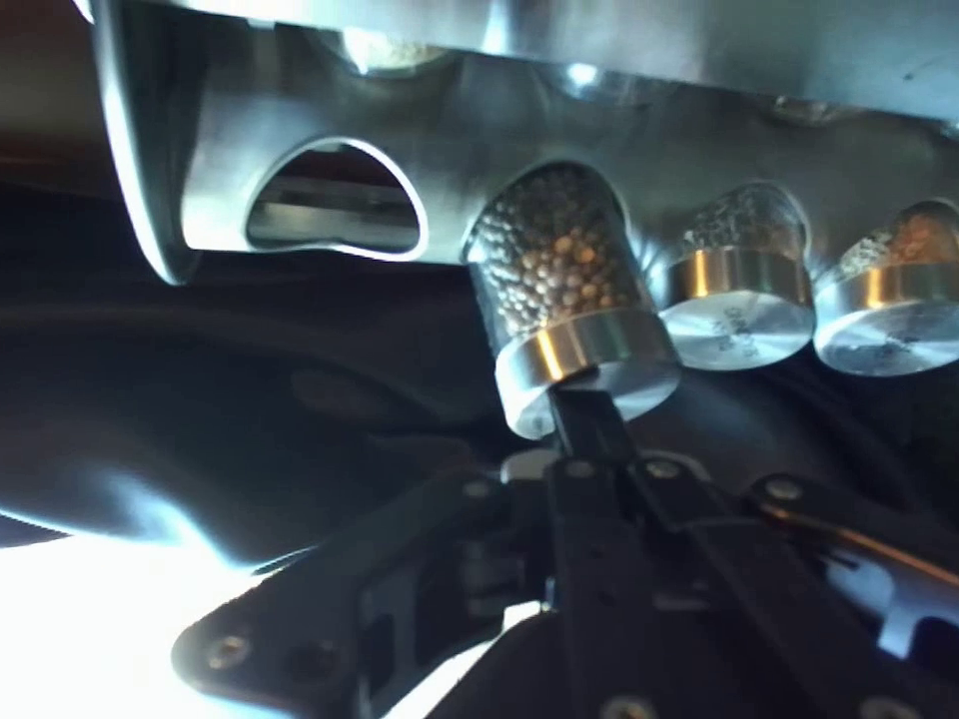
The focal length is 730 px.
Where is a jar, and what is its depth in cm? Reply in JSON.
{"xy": [576, 333], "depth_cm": 15.9}
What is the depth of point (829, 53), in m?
0.14
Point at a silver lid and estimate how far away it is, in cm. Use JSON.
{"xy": [900, 316], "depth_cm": 19.1}
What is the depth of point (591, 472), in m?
0.13
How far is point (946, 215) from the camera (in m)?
0.20
